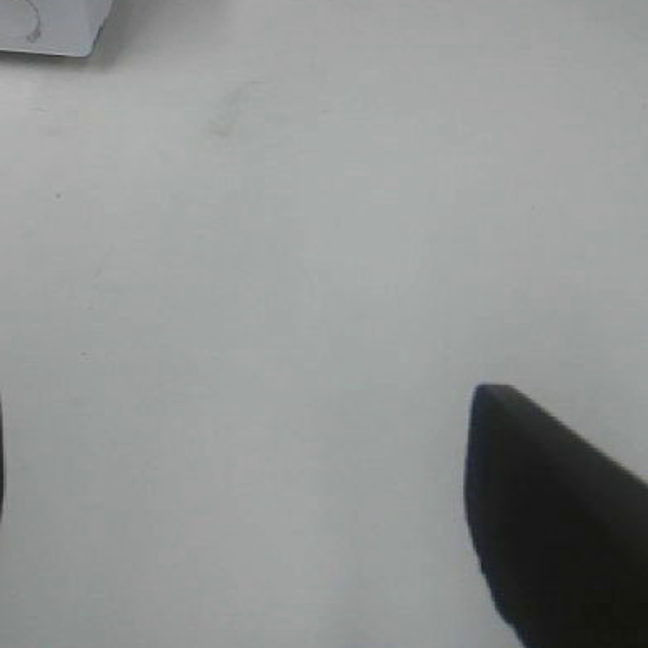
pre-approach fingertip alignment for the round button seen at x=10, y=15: Left 127 millimetres and up 11 millimetres
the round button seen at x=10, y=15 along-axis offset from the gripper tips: 413 millimetres
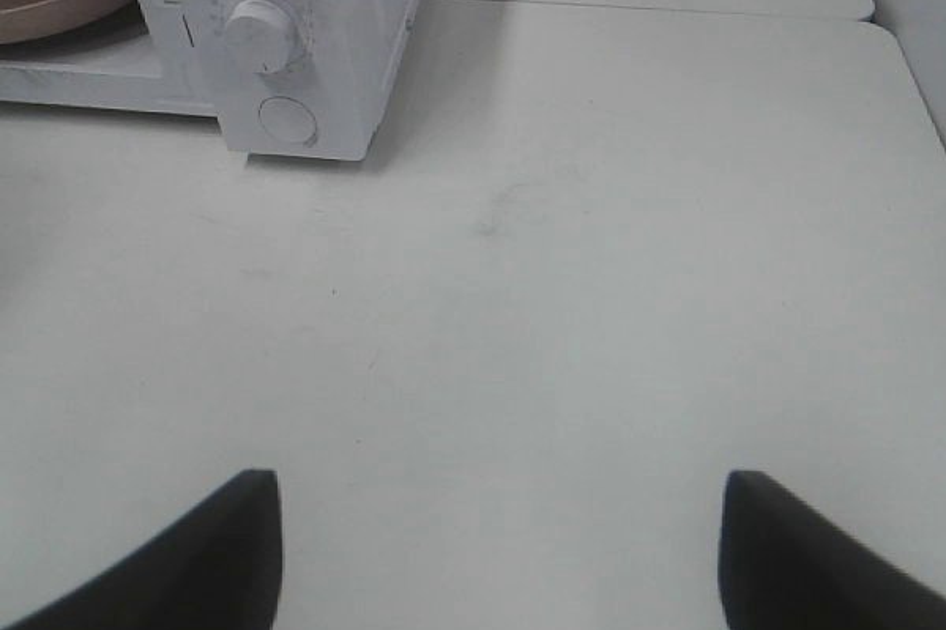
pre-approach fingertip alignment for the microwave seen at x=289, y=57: Left 114 millimetres and up 51 millimetres
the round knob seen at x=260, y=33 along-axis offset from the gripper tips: 363 millimetres
